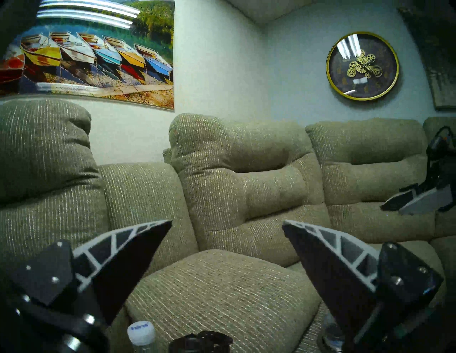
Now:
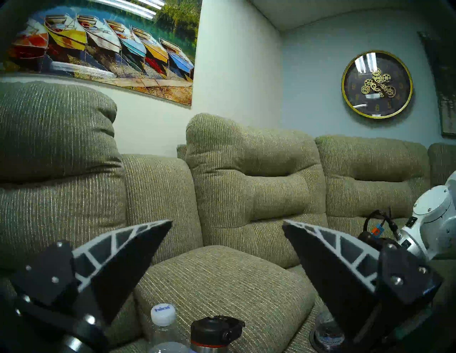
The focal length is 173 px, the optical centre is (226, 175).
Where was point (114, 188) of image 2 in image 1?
[91, 200]
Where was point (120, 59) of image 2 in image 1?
[95, 69]
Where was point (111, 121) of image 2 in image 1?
[86, 131]
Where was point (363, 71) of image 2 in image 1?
[346, 54]
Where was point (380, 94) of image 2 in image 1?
[367, 75]
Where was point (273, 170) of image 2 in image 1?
[264, 164]
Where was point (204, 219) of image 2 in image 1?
[196, 223]
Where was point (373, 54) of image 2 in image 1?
[354, 36]
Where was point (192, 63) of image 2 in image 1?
[171, 65]
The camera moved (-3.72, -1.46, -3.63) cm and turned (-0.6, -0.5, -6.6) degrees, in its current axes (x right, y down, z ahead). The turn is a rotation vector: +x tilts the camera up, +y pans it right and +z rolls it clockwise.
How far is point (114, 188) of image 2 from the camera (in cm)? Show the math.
Same point in image 1: (91, 200)
Lens distortion: too large to triangulate
Estimated depth ≈ 40.8 cm
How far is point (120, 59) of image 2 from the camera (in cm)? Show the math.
Same point in image 1: (95, 69)
Lens distortion: too large to triangulate
Estimated depth ≈ 71.2 cm
